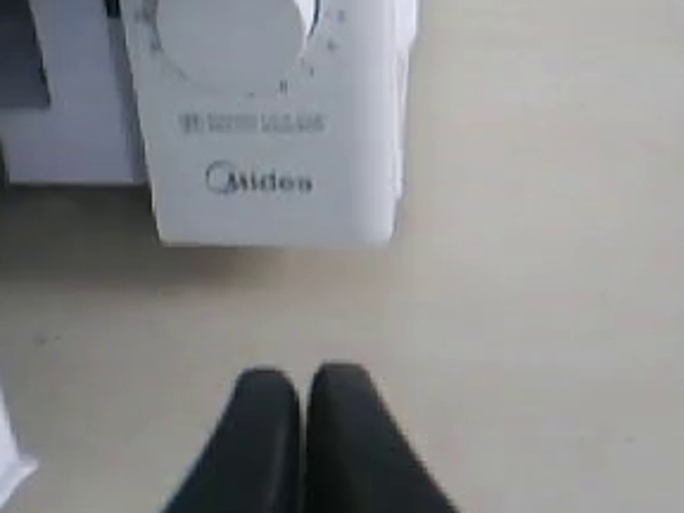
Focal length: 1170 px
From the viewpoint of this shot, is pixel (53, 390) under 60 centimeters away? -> yes
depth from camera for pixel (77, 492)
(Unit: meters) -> 0.351 meters
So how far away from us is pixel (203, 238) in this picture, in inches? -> 15.6 inches
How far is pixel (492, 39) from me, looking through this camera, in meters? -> 0.536 meters
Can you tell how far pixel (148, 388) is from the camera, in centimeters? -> 38.0 centimeters
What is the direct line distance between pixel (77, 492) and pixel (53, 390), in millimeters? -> 43 millimeters
